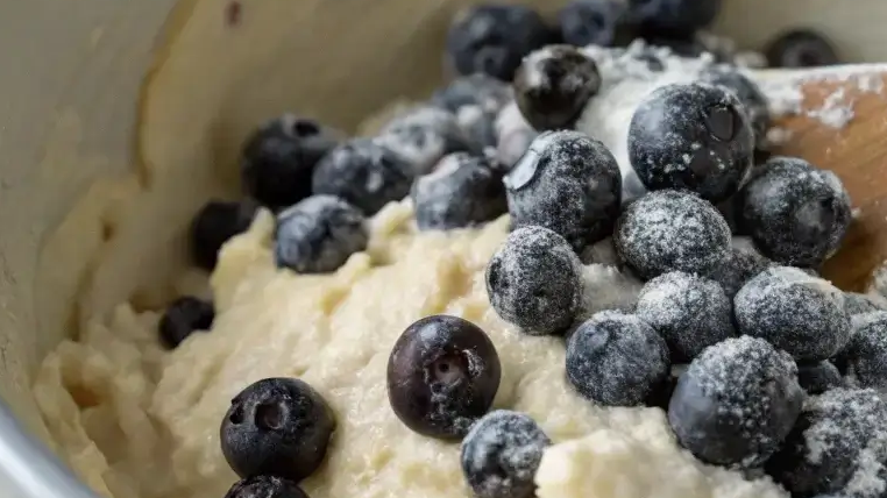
**Let's figure out how wide the blueberry @ <735, 403> is. Measure in inches.**
0.7

**Can you measure the dark blueberry @ <843, 447> to the blueberry @ <735, 403>, in inches?**
0.7

